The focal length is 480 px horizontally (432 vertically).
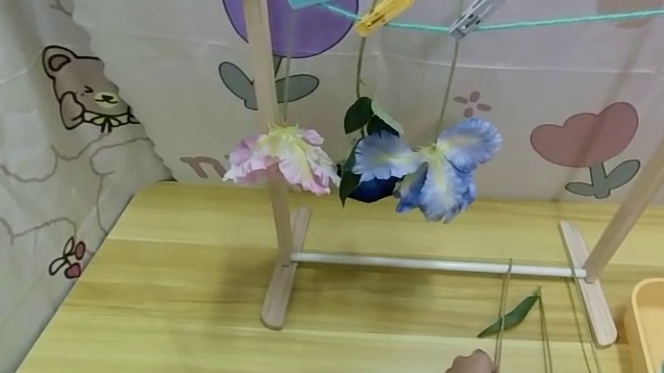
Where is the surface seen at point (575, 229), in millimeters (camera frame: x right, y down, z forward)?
(368, 74, 680)

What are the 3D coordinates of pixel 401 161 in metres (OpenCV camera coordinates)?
(0.073, -0.029, 0.490)

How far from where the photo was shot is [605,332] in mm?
568

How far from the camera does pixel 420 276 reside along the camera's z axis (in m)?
0.656

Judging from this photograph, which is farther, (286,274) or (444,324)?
(286,274)

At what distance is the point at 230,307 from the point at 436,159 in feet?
1.158

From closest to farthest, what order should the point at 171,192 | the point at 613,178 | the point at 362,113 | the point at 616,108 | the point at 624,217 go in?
1. the point at 362,113
2. the point at 624,217
3. the point at 616,108
4. the point at 613,178
5. the point at 171,192

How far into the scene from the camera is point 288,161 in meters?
0.459

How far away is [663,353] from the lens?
54.9 cm

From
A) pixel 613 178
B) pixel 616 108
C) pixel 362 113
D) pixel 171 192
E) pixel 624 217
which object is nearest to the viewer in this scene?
pixel 362 113

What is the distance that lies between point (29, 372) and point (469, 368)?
48.7 centimetres

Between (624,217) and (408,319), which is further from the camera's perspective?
(408,319)

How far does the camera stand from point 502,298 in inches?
24.33

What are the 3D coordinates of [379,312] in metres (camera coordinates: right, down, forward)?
(0.062, 0.182, 0.620)

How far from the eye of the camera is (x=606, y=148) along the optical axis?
0.640m

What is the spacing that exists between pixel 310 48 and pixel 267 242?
0.330 metres

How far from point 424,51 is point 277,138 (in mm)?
215

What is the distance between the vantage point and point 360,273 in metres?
0.673

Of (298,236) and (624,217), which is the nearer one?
(624,217)

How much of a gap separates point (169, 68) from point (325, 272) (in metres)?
0.351

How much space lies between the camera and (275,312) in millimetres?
628

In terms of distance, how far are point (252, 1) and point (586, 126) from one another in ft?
1.546

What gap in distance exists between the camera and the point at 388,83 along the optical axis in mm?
590
